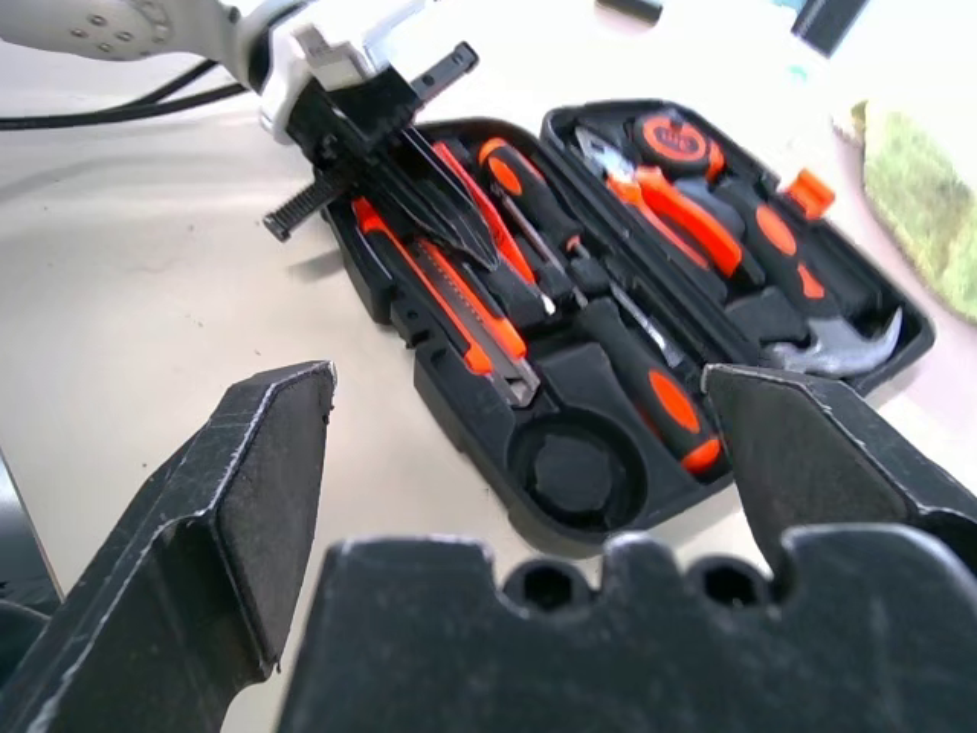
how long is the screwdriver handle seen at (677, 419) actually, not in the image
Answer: My estimate is 93 millimeters.
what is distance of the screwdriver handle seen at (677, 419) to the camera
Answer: 260 millimeters.
